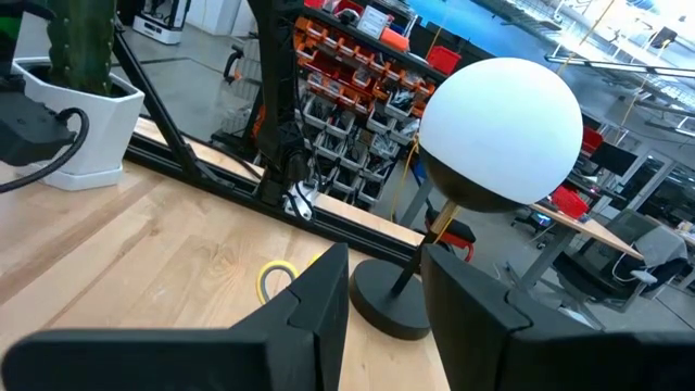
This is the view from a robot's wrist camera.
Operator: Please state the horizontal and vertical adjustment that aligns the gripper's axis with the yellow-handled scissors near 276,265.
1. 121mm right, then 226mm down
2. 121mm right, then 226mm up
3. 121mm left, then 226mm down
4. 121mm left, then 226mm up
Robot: 3. 121mm left, then 226mm down
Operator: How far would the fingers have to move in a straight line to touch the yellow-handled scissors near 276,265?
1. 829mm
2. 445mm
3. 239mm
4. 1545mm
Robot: 2. 445mm
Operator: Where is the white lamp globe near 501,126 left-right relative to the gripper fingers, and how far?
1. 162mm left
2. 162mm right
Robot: 2. 162mm right
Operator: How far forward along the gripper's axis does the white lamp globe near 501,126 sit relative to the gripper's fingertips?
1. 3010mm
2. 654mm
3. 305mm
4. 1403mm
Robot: 3. 305mm
